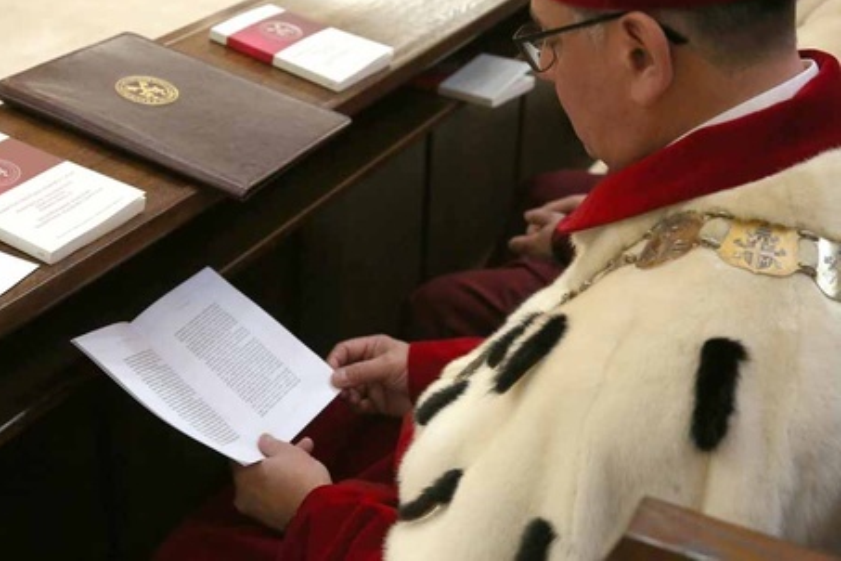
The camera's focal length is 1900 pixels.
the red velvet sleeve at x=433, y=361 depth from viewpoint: 184 cm.
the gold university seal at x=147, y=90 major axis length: 7 cm.
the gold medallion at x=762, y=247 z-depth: 142 cm.
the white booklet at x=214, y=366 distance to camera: 174 cm.
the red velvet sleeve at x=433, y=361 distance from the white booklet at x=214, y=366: 23 cm.
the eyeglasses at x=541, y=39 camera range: 152 cm.
